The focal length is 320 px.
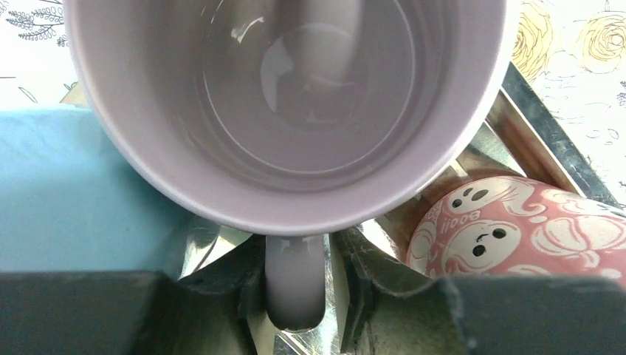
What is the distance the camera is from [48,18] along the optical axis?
0.148 meters

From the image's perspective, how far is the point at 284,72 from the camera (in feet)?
0.440

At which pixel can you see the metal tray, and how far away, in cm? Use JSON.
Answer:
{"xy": [531, 110], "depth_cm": 14.3}

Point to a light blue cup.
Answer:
(74,192)

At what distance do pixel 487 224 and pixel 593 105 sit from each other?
91mm

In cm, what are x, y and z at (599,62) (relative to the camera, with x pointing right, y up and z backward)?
(12.8, 5.3, -14.1)

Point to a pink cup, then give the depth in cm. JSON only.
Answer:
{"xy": [517, 222], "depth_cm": 10.3}

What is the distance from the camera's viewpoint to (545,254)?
87 mm

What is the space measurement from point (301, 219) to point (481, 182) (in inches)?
4.07

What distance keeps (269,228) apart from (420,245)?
0.092 meters

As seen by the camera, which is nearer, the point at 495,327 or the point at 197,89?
the point at 495,327

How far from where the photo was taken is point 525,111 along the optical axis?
143mm

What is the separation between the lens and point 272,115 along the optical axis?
0.441 ft

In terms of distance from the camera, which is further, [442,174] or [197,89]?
[442,174]

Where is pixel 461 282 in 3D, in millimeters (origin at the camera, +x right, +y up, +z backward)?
(16, -11, -34)

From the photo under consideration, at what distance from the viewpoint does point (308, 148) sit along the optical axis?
0.131 m

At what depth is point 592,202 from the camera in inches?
4.08

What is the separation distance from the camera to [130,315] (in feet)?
0.101

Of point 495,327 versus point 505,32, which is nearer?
point 495,327

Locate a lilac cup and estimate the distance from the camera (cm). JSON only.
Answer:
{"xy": [295, 110], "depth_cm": 13.5}

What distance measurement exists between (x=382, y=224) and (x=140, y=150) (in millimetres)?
122
